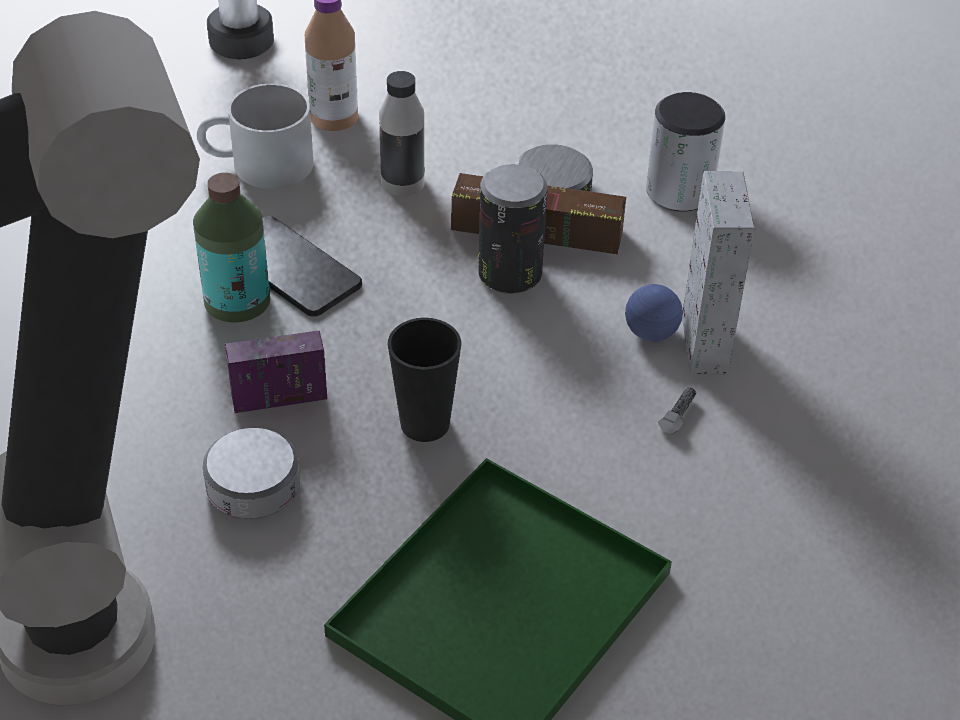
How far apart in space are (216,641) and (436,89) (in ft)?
2.62

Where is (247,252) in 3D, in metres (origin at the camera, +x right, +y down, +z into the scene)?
(-0.224, -0.104, 1.567)

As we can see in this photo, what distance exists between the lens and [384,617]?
4.500 feet

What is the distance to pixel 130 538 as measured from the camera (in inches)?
56.28

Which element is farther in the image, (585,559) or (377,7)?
(377,7)

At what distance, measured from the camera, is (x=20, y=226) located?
1.72m

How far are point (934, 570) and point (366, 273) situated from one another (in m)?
0.64

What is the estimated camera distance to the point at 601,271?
168.9 cm

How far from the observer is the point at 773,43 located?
198.8cm

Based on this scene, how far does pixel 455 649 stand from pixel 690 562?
8.90 inches

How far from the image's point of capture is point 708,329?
1.54 metres

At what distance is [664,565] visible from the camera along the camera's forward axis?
55.43 inches

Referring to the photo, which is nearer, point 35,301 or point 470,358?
point 35,301

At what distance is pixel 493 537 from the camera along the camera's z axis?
1.43 m

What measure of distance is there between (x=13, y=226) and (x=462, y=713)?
770mm

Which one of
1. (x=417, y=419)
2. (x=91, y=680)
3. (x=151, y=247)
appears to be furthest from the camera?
(x=151, y=247)

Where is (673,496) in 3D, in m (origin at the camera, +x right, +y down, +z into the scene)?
(0.176, 0.124, 1.476)

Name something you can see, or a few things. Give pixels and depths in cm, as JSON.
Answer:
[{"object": "mug", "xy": [266, 148], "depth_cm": 173.4}, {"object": "bolt", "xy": [674, 416], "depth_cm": 152.0}]
